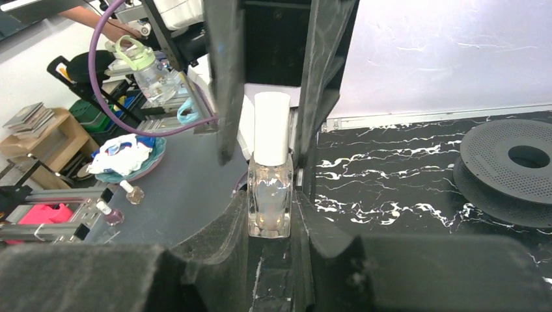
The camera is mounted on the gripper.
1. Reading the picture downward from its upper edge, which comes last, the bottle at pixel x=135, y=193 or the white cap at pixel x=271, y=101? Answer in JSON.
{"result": "the bottle"}
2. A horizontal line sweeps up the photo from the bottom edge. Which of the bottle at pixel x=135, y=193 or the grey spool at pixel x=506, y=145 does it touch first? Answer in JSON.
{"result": "the bottle"}
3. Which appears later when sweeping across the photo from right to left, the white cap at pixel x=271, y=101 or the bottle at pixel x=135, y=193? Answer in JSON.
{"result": "the bottle"}
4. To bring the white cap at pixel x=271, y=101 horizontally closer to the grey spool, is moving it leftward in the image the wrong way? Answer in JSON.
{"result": "yes"}
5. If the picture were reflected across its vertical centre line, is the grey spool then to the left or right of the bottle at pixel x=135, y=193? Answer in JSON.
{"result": "left"}
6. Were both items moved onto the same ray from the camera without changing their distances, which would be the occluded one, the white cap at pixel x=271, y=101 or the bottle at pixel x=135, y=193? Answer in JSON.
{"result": "the bottle"}
